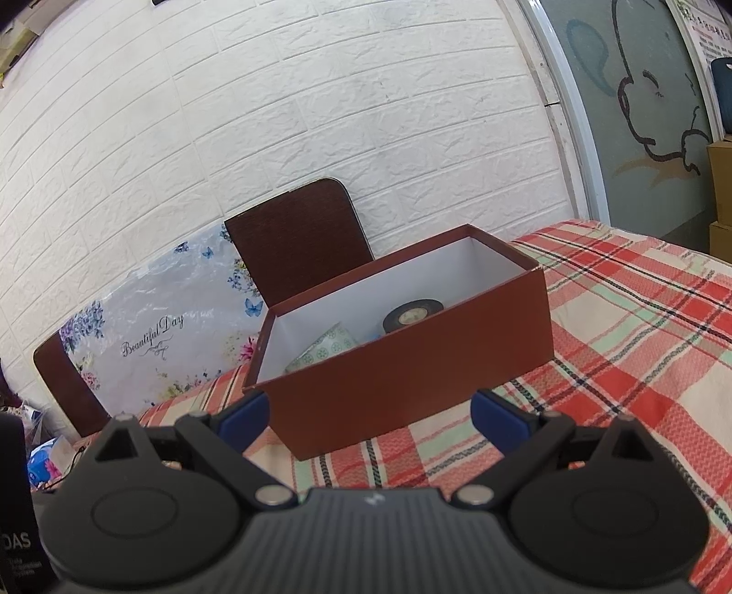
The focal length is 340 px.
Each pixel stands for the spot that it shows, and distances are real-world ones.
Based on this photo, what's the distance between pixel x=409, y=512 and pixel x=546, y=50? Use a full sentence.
A string stretched from pixel x=409, y=512 to pixel x=546, y=50 would measure 83.6 cm.
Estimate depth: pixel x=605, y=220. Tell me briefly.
The distance between the lens and pixel x=605, y=220 is 64.2 cm.
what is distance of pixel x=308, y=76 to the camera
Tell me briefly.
The camera sees pixel x=308, y=76 at a depth of 48.2 cm.
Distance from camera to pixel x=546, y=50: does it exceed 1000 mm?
no
